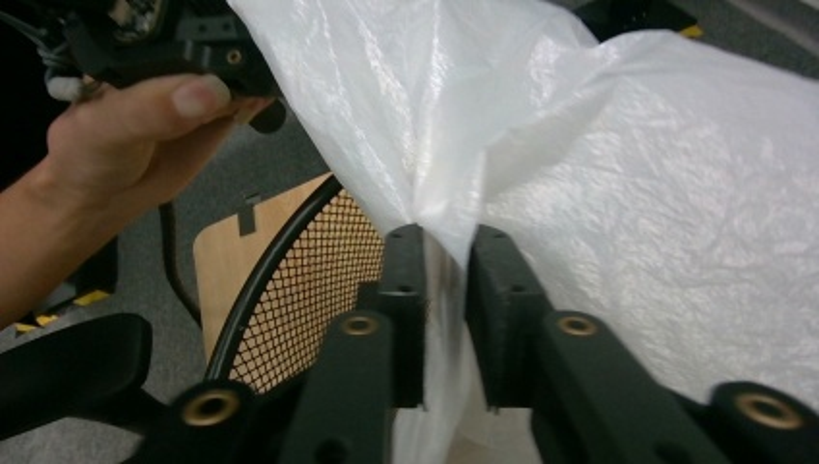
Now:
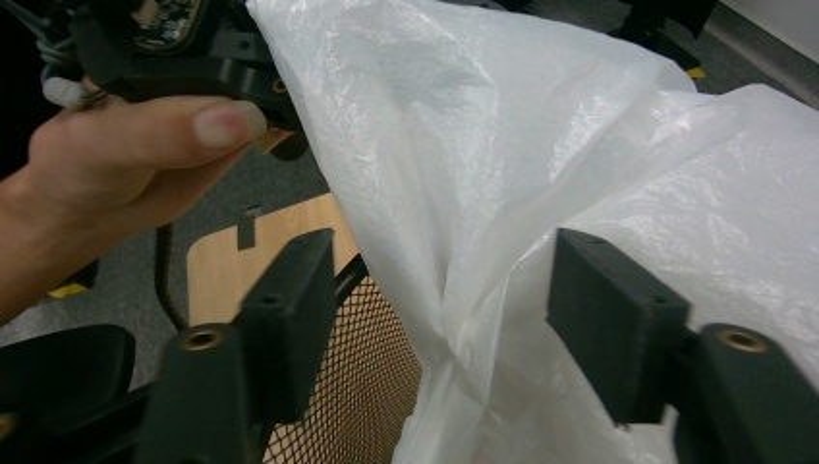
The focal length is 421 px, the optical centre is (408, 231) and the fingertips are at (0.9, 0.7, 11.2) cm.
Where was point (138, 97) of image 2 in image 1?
[124, 83]
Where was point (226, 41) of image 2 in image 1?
[188, 26]
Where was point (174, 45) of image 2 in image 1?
[146, 36]
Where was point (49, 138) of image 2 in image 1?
[62, 129]
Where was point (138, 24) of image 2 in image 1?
[115, 21]
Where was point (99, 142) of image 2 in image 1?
[102, 125]
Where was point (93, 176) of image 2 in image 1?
[102, 157]
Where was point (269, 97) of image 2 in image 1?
[224, 68]
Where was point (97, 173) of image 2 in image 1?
[105, 153]
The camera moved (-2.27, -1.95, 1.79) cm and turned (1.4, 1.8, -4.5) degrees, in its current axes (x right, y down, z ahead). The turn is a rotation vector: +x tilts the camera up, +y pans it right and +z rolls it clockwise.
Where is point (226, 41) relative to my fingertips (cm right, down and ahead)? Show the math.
Same point in image 1: (188, 26)
Lens distortion: small
Corrected for the turn = (188, 26) rotated by (-1.4, -1.8, 4.5) degrees = (190, 18)
Parallax in x = 190 − 226 = -36 px
Pixels from centre = 190 − 408 = -218 px
Depth = (focal length × move right − pixels from centre × move ahead) ÷ parallax = (421 × (-2.27) − (-218) × 1.79) ÷ (-36) = (-955.67 − (-390.22)) ÷ (-36) = -565.45 ÷ (-36) = 15.7 cm
Right of the camera = (x − centre x) × depth ÷ focal length = (226 − 408) × 15.7 ÷ 421 = -6.8 cm
Down from the camera = (y − centre y) × depth ÷ focal length = (41 − 231) × 15.7 ÷ 421 = -7.1 cm
Offset = (right, down, depth) − fingertips = (-6.8, -7.1, 15.7) − (0.9, 0.7, 11.2) = (-7.7, -7.8, 4.5) cm
Between the fingers? no
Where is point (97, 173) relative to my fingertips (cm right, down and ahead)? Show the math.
Same point in image 1: (105, 153)
Lens distortion: small
Corrected for the turn = (105, 153) rotated by (-1.4, -1.8, 4.5) degrees = (93, 137)
Parallax in y = 137 − 173 = -36 px
Pixels from centre = 137 − 231 = -94 px
Depth = (focal length × move down − pixels from centre × move ahead) ÷ parallax = (421 × (-1.95) − (-94) × 1.79) ÷ (-36) = (-820.95 − (-168.26)) ÷ (-36) = -652.69 ÷ (-36) = 18.1 cm
Right of the camera ≈ -13.5 cm
Down from the camera ≈ -2.6 cm
Offset = (right, down, depth) − fingertips = (-13.5, -2.6, 18.1) − (0.9, 0.7, 11.2) = (-14.4, -3.3, 6.9) cm
Between the fingers? no
